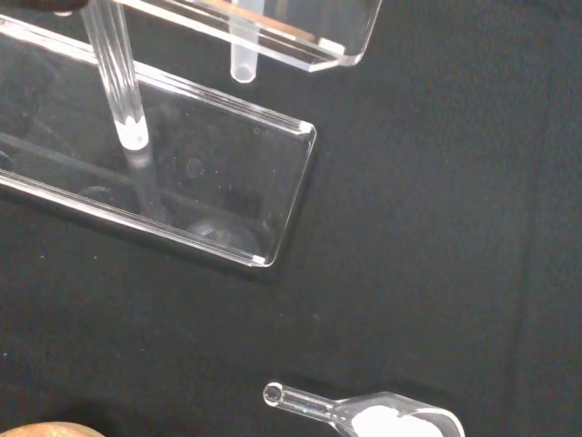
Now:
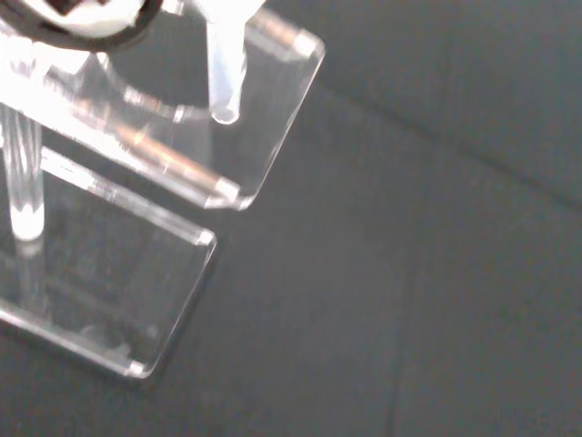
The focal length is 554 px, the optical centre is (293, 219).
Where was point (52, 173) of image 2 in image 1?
[146, 82]
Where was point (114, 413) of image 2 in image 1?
[245, 303]
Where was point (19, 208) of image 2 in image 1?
[122, 122]
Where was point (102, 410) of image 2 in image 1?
[234, 301]
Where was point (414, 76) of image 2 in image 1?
out of view
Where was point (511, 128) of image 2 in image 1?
out of view
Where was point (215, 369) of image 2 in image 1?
[333, 254]
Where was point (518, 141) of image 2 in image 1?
out of view
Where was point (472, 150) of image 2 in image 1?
out of view
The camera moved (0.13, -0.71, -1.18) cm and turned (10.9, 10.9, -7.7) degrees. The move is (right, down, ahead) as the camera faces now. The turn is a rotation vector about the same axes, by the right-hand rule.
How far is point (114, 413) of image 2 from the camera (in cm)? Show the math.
Same point in image 1: (245, 303)
Lens distortion: small
Corrected for the turn = (245, 303) rotated by (-10.9, -10.9, 7.7) degrees = (111, 405)
Shift in y = 405 − 413 = -8 px, too small to triangulate
Depth by eye ≈ 30.3 cm
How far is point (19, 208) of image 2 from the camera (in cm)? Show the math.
Same point in image 1: (122, 122)
Lens distortion: small
Corrected for the turn = (122, 122) rotated by (-10.9, -10.9, 7.7) degrees = (11, 194)
Shift in y = 194 − 208 = -14 px
Pixels from centre = 194 − 219 = -25 px
Depth = (focal length × move down − pixels from centre × move ahead) ÷ shift = (554 × (-0.71) − (-25) × (-1.18)) ÷ (-14) = (-393.34 − 29.5) ÷ (-14) = -422.84 ÷ (-14) = 30.2 cm
